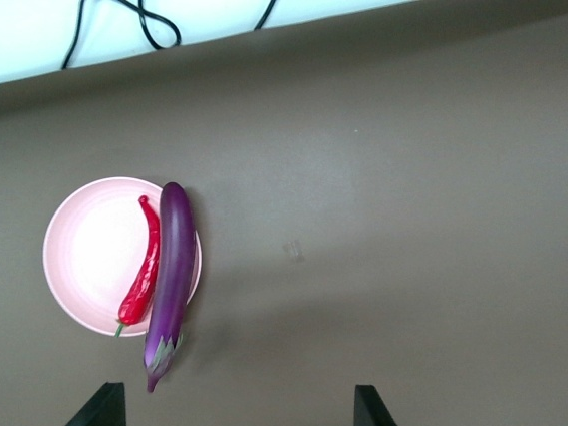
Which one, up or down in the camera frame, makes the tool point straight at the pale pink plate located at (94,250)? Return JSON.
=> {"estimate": "up"}
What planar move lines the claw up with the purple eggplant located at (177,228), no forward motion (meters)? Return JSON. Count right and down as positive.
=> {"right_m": -0.090, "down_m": -0.057}
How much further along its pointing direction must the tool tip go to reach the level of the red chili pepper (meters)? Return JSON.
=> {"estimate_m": 0.305}
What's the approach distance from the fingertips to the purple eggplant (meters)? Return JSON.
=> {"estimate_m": 0.277}
